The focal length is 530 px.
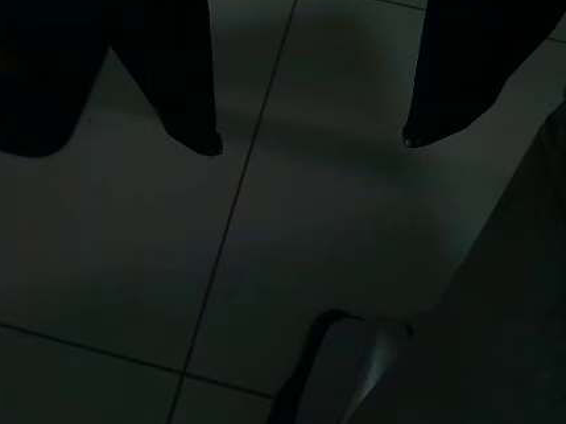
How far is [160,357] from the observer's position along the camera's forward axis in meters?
0.54

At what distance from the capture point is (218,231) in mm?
589

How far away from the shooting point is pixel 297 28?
67.9cm

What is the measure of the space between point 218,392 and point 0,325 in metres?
0.24

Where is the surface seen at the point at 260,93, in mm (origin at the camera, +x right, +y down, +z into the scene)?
(-27, -146, 645)

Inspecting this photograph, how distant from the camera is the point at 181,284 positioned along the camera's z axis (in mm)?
567

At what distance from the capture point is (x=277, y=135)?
62.9 cm

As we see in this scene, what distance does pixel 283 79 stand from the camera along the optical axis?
0.65 meters

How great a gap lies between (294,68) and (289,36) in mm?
48

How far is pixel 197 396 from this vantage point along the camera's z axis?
1.740 feet

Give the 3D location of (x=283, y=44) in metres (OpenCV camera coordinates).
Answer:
(0.000, -0.215, 0.672)

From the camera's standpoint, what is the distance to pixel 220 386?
21.04 inches

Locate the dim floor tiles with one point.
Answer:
[46,250]
